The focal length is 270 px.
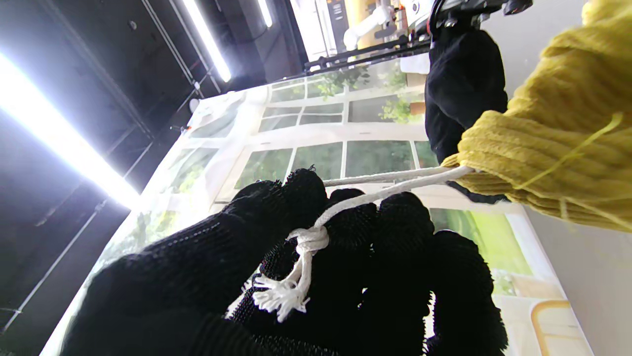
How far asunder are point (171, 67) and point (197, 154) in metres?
1.849

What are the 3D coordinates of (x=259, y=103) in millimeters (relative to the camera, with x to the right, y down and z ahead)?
(-193, -334, 1057)

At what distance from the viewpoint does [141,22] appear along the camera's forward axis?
2.104 m

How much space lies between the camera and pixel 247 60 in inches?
117.72

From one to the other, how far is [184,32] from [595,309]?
9.836 ft

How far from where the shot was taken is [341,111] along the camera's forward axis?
3.041 ft

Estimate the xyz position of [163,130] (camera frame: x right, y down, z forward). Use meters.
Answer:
(-1.124, -0.456, 2.089)

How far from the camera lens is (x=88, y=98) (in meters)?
1.723

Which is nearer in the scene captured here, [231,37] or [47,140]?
[47,140]

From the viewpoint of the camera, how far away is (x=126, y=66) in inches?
77.45

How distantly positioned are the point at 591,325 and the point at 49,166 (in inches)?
83.90

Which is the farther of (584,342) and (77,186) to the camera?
(77,186)

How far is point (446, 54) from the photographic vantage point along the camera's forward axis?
0.752 feet

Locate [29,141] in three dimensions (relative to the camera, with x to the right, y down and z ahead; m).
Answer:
(-1.451, -0.250, 1.381)

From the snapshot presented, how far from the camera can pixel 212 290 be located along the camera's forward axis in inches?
2.40

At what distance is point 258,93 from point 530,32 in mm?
880

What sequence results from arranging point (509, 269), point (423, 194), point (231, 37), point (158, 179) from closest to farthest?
1. point (509, 269)
2. point (423, 194)
3. point (158, 179)
4. point (231, 37)

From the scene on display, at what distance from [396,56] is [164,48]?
2078mm

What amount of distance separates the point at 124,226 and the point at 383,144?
760 millimetres

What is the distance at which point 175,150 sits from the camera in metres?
0.939

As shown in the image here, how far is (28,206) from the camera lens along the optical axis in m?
1.367

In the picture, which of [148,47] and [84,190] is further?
[148,47]

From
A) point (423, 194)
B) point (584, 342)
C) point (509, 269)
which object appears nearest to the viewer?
point (584, 342)
